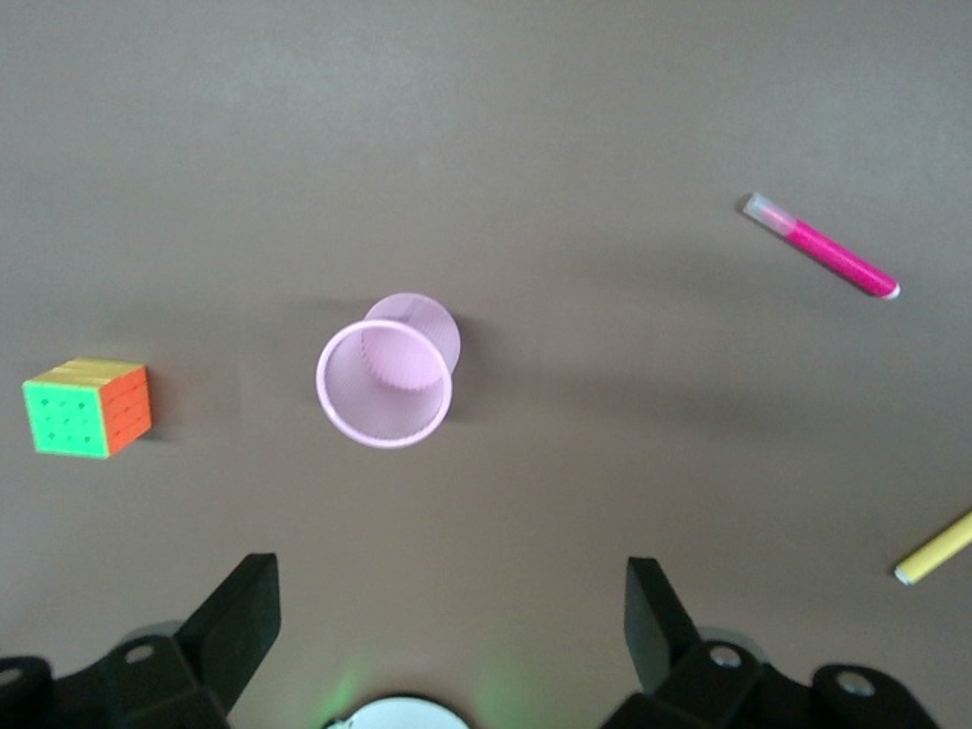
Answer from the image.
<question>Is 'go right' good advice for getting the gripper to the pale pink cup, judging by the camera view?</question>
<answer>no</answer>
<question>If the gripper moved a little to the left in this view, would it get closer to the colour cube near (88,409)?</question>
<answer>yes</answer>
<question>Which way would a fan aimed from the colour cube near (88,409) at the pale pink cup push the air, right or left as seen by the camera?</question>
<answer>right</answer>
